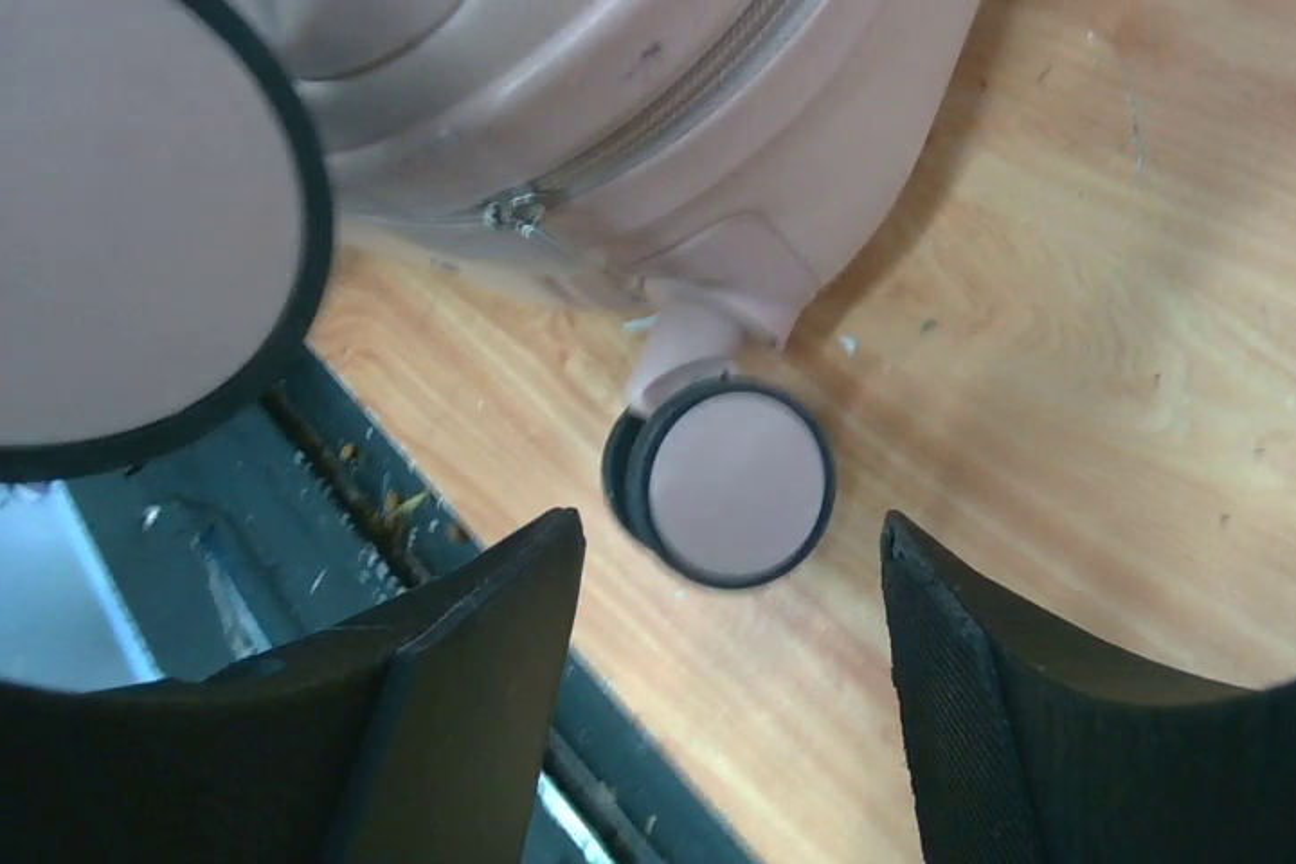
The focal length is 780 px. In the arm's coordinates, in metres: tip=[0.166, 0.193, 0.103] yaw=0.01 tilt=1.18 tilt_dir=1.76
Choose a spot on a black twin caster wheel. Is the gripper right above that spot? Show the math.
Black twin caster wheel: at (715, 467)
Spot straight below the gripper: (816, 559)
Error right in the image ≈ -0.019 m
Error up in the image ≈ 0.021 m
Image right, in the arm's axes = (cos(yaw), sin(yaw)) = (cos(0.01), sin(0.01)) = (1.000, 0.010)
Image up, in the arm's axes = (-sin(yaw), cos(yaw)) = (-0.010, 1.000)
Move = error right × image right + error up × image up = -0.019 × (1.000, 0.010) + 0.021 × (-0.010, 1.000) = (-0.019, 0.021) m
New position = tip + move = (0.166, 0.193) + (-0.019, 0.021) = (0.147, 0.214) m
Distance to move = √((-0.019)² + 0.021²) = 0.028 m
Lined up (within 0.02 m)? 0.028 ≥ 0.02, so no
